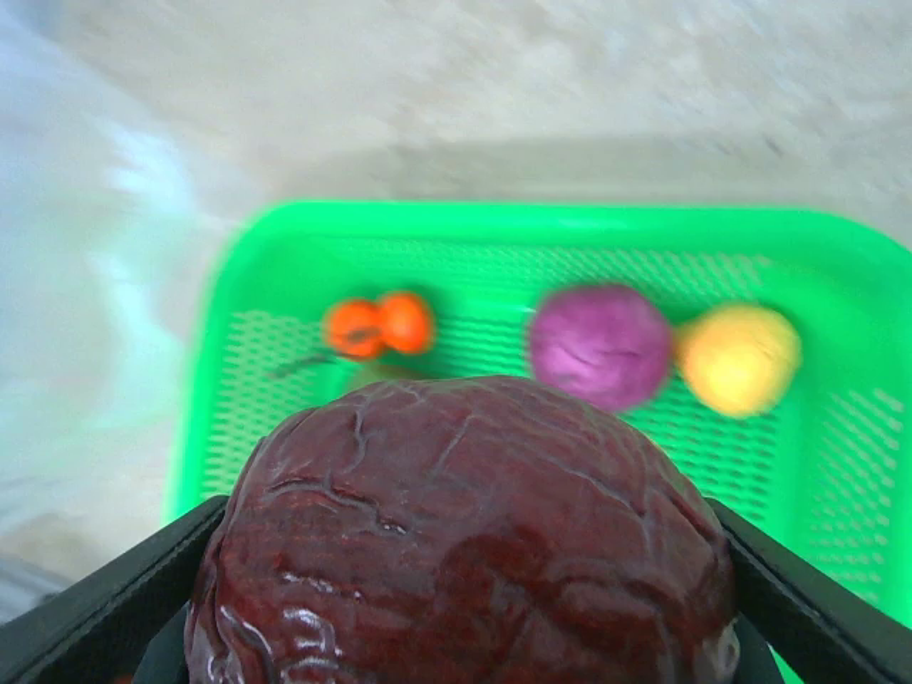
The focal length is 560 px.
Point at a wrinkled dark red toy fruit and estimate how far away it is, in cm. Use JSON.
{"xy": [463, 542], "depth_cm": 7.0}
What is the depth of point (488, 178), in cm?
38.8
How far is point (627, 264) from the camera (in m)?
0.275
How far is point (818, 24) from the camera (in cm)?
31.0
